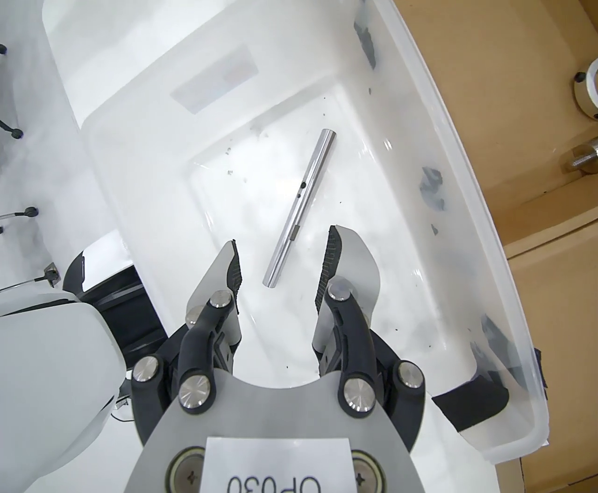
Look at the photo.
Quick one: depth of the surface at 126,299 (mm)? Just the number.

657

camera to the surface at 350,413 longer than camera to the bin @ 449,153? Reply YES or NO.

NO

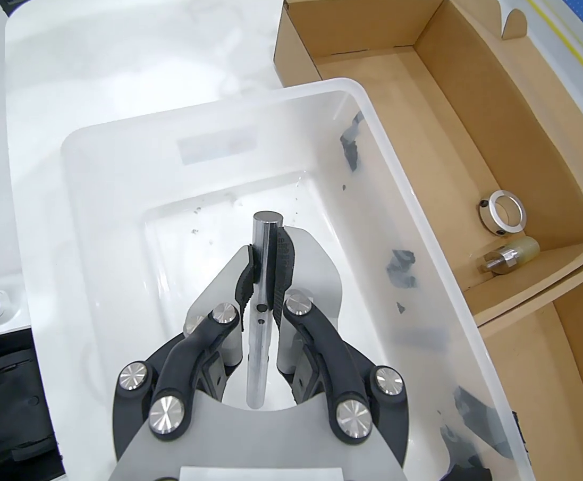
Quick one: depth of the steel shaft @ 267,225 (mm)? Just the number.

114

camera to the surface at 43,139 longer than camera to the surface at 20,471? Reply YES or NO.

NO

